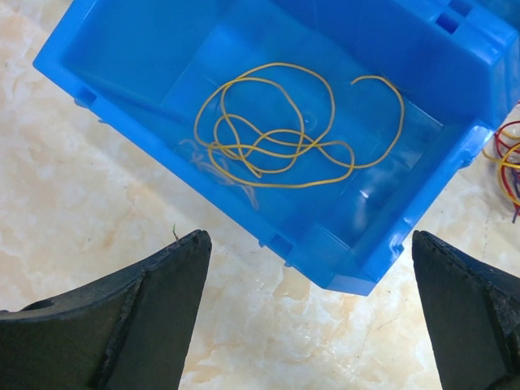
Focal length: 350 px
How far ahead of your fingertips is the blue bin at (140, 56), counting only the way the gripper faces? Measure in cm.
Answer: 14.8 centimeters
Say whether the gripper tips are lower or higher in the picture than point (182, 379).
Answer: Higher
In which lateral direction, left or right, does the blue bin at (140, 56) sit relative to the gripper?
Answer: Left
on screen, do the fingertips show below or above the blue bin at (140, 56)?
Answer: Below
